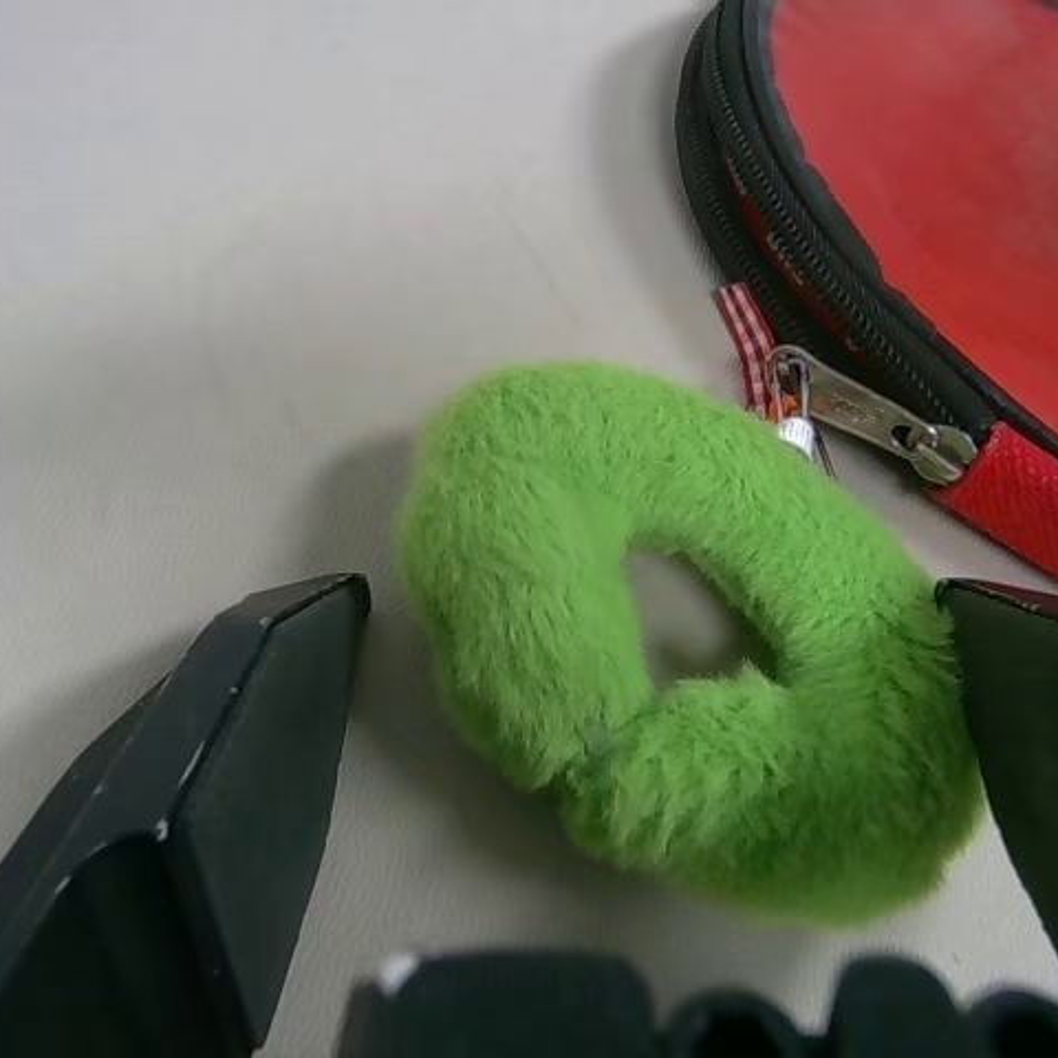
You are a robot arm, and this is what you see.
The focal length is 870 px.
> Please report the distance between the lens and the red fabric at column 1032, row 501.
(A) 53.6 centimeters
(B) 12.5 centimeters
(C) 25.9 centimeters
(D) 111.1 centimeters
(B) 12.5 centimeters
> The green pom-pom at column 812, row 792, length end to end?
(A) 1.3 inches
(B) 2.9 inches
(B) 2.9 inches
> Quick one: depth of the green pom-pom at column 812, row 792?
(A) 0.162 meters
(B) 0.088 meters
(B) 0.088 meters
